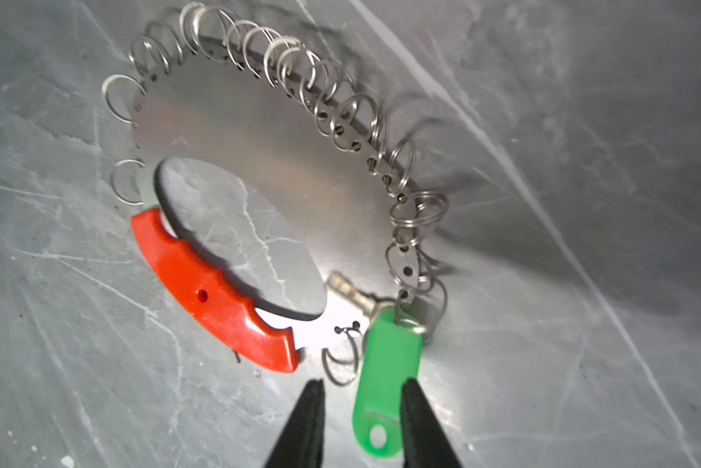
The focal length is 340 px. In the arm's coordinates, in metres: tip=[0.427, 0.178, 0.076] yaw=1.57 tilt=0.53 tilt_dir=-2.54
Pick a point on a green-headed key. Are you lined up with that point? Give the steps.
Green-headed key: pixel (387, 371)
Where the gripper would land: (390, 333)
Gap right in the picture ≈ 0.001 m
Gap up in the picture ≈ -0.010 m
Picture right, in the arm's axes = (cos(yaw), sin(yaw)) = (cos(1.57), sin(1.57)) = (0.001, 1.000)
Picture up, in the arm's axes = (-sin(yaw), cos(yaw)) = (-1.000, 0.001)
Move = gap right × picture right + gap up × picture up = 0.001 × (0.001, 1.000) + (-0.010) × (-1.000, 0.001) = (0.010, 0.001) m
Goal = tip + move = (0.427, 0.178) + (0.010, 0.001) = (0.437, 0.179) m
Distance to move = √(0.010² + 0.001²) = 0.010 m
Lined up (within 0.02 m)? 0.010 < 0.02, so yes
